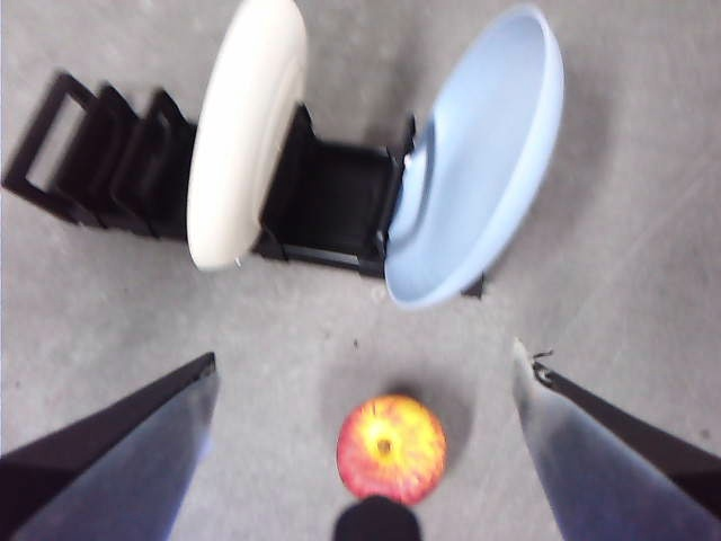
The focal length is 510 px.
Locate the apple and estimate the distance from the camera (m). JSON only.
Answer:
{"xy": [391, 448], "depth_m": 0.316}

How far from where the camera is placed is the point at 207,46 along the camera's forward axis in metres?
0.54

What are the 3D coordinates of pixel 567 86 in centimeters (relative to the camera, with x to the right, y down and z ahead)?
(17.1, -15.9, 44.3)

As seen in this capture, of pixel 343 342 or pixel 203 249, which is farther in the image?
pixel 343 342

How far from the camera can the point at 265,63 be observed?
0.27 m

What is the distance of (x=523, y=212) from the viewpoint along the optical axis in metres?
0.25

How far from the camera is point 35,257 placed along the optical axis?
1.588 ft

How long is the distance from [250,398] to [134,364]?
4.26 inches

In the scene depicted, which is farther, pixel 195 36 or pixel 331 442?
pixel 195 36

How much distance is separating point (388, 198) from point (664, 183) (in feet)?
0.71

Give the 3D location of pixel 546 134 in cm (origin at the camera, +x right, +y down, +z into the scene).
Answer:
(8.3, -6.3, 23.8)

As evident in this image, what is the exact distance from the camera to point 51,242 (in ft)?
1.60

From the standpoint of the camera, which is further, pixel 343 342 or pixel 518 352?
pixel 343 342

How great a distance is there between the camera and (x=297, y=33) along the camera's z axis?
0.974 feet

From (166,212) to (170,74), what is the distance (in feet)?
0.57

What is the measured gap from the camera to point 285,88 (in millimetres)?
292

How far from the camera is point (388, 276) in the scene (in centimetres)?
38.0

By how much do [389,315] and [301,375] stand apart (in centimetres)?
8.5
